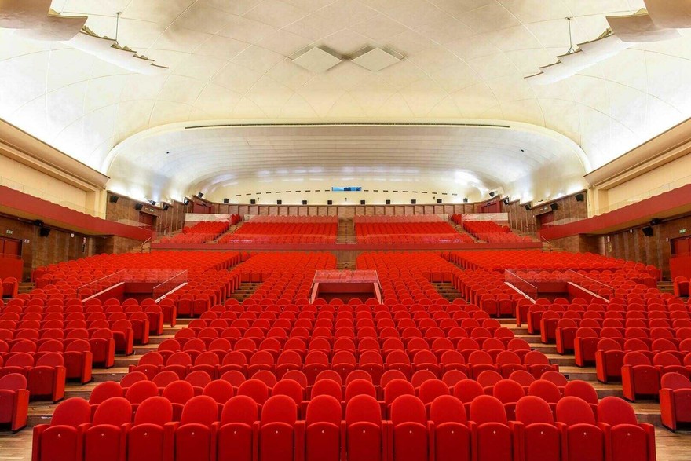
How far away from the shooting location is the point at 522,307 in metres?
8.54

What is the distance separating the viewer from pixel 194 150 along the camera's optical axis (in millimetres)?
21969

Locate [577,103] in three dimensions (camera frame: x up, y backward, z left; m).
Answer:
(4.72, -15.52, -8.61)

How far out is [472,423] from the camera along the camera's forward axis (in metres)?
3.64

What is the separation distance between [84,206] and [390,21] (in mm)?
13677

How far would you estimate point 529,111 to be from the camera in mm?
17406

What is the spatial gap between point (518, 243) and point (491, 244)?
135 cm

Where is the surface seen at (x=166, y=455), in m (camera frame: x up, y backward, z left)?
(-1.93, -3.59, 1.53)

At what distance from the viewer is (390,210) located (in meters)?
30.1

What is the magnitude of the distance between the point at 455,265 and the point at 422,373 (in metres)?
12.0

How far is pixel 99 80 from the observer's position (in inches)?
554

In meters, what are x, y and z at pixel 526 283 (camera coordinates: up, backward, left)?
(-1.23, -9.76, -4.22)

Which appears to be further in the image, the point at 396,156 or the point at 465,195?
the point at 465,195

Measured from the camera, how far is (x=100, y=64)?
1355cm

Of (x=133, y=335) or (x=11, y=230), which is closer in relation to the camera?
(x=133, y=335)

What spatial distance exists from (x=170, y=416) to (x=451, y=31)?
517 inches

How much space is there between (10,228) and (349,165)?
17.2 meters

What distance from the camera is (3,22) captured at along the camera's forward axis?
634 centimetres

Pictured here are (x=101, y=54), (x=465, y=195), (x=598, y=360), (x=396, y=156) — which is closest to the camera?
(x=598, y=360)

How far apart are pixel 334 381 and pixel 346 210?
25.8 m

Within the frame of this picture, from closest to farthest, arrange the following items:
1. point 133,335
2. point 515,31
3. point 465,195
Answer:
1. point 133,335
2. point 515,31
3. point 465,195

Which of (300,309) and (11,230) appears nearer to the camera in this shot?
(300,309)

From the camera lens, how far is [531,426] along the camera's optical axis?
358cm
